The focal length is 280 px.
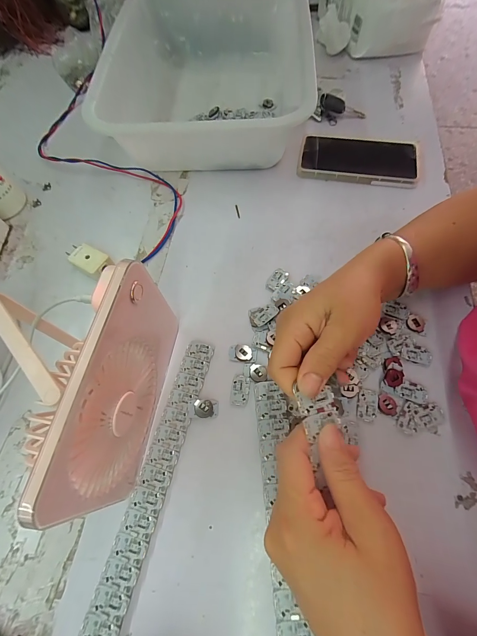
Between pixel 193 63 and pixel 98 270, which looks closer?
pixel 98 270

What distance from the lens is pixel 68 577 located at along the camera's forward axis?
0.24 m

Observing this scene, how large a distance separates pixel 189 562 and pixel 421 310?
33.5 cm

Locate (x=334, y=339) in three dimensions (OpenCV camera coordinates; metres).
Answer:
(0.066, 0.015, 0.197)

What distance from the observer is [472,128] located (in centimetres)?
146.6

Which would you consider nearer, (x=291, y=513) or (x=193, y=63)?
(x=291, y=513)

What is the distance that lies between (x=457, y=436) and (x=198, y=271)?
0.32 metres

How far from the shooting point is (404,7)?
438 mm

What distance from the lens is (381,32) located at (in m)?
0.47

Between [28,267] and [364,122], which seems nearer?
[28,267]

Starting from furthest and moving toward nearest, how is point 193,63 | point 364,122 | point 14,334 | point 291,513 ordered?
point 193,63 > point 364,122 > point 14,334 > point 291,513

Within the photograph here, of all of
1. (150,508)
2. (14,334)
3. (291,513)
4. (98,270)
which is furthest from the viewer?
(98,270)

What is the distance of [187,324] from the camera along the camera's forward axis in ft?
1.08

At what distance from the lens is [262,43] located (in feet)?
1.71

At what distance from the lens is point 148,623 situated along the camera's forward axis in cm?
22.5

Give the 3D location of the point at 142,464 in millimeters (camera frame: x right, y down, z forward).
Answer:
(-90, 138, 269)

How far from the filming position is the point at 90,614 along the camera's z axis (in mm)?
224

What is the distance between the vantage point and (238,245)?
0.38m

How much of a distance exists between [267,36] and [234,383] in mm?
607

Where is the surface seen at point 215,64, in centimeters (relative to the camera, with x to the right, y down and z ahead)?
(-4.5, -49.8, 56.0)

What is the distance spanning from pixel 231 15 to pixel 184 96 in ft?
0.48

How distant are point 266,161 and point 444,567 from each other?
483 mm

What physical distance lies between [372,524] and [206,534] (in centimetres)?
15.8
